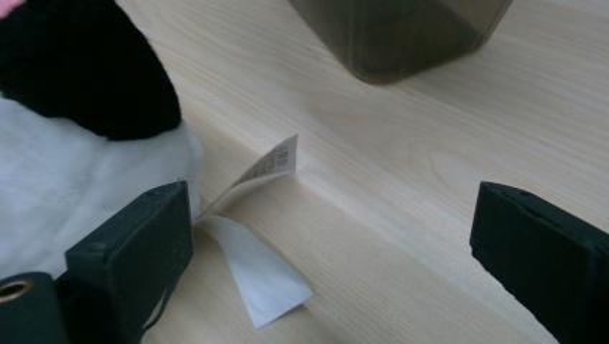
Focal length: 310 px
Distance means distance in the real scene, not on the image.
What is the Euclidean distance between point (x=512, y=103) and point (x=392, y=158)? -> approximately 10.2 centimeters
What's farther from the viewpoint: point (x=151, y=132) or point (x=461, y=240)? -> point (x=461, y=240)
Of point (x=43, y=207) and point (x=512, y=103), which has the smaller depth? -> point (x=43, y=207)
Which of these is closer to the viewer: point (x=601, y=142) or point (x=38, y=311)? -> point (x=38, y=311)
What is the depth value of point (x=392, y=158)? -> approximately 20.5 centimeters
How far apart, point to point, are point (x=601, y=142) and point (x=38, y=311)? -> approximately 28.2 centimeters
I want to know how far point (x=461, y=240) is from point (x=151, y=132). -> approximately 16.7 centimeters
